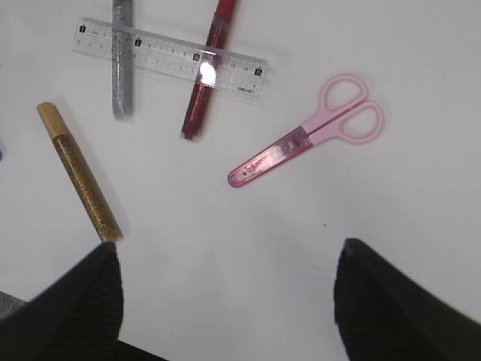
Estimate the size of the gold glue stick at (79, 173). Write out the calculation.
Physical size ≈ 13.0 cm
Endpoints: (44, 103), (113, 241)
Size in the image = sqrt((113 - 44)^2 + (241 - 103)^2) = 154 px
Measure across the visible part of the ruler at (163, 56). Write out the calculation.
Physical size ≈ 16.1 cm
Endpoints: (75, 35), (264, 80)
Size in the image = sqrt((264 - 75)^2 + (80 - 35)^2) = 194 px
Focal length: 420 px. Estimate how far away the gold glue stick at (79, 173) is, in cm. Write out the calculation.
Depth = focal length * physical size / size in the image = 420 * 13.0 / 154 = 35.5 cm
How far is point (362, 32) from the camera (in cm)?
31.1
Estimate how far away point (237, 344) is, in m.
0.32
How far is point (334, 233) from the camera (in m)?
0.31
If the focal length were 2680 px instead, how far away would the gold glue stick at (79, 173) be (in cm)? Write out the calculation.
Depth = focal length * physical size / size in the image = 2680 * 13.0 / 154 = 226.2 cm
